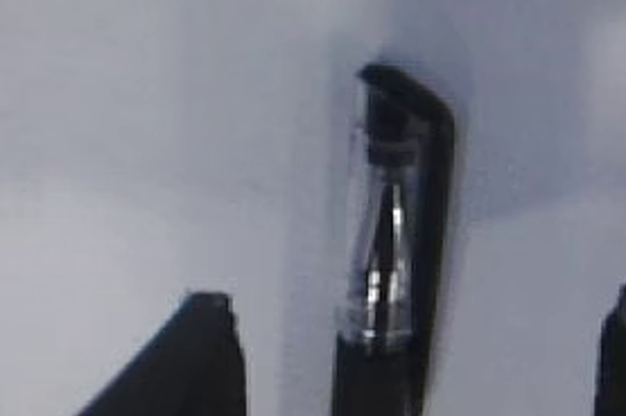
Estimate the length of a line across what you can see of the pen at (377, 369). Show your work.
True size ≈ 1.3 cm
Edges: (334, 366), (427, 374)
Size in pixels = √((427 − 334)² + (374 − 366)²) = 93 px
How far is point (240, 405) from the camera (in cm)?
11.3
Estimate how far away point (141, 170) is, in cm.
14.6
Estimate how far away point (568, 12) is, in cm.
13.8
